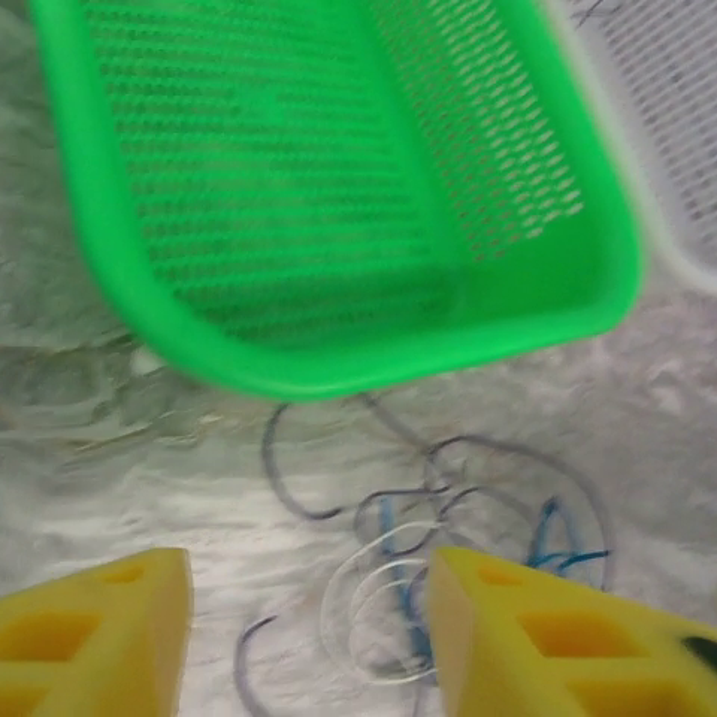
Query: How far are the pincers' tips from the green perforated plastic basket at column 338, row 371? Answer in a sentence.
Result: The green perforated plastic basket at column 338, row 371 sits 99 mm from the gripper's fingertips.
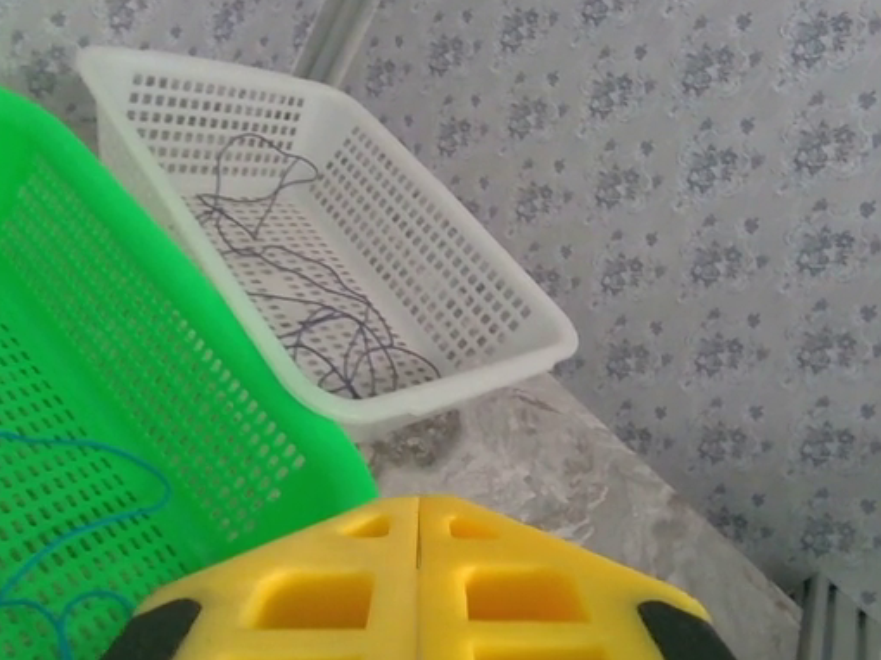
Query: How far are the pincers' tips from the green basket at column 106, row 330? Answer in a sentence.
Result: The green basket at column 106, row 330 sits 325 mm from the gripper's fingertips.
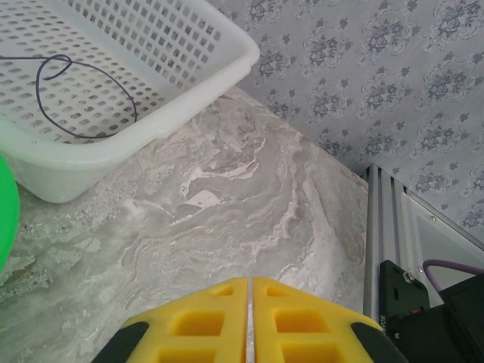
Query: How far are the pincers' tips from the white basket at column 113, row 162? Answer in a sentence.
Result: The white basket at column 113, row 162 sits 96 mm from the gripper's fingertips.
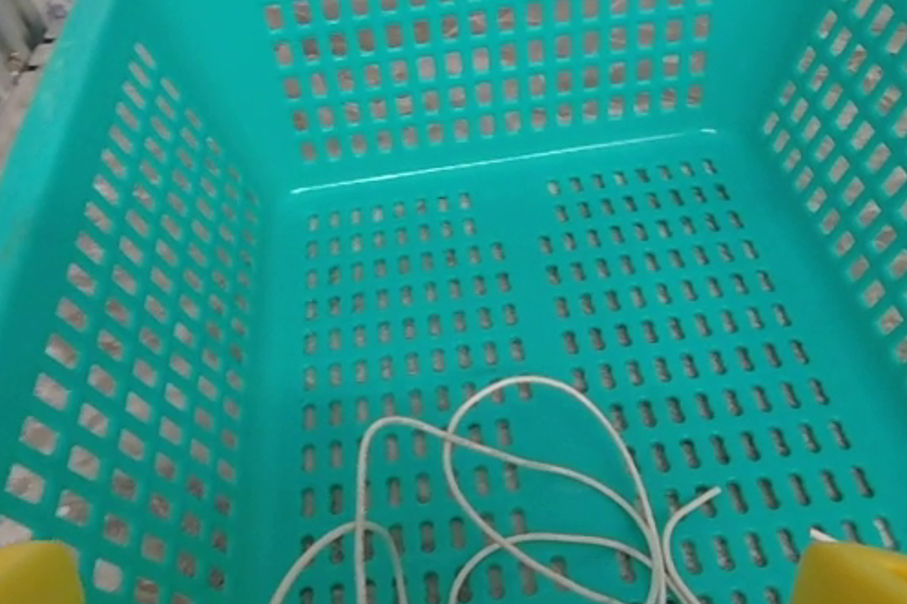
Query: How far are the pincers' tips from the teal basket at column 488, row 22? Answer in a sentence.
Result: The teal basket at column 488, row 22 sits 225 mm from the gripper's fingertips.
